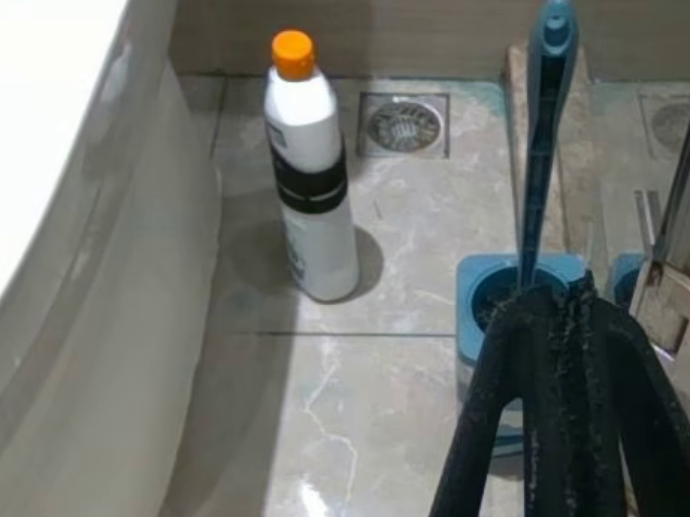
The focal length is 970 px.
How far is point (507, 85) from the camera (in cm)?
109.5
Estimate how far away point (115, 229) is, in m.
0.598
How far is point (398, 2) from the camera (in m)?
1.040
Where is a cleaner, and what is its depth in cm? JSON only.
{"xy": [300, 102], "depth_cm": 75.8}
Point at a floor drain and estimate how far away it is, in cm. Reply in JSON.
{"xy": [399, 114], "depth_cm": 109.5}
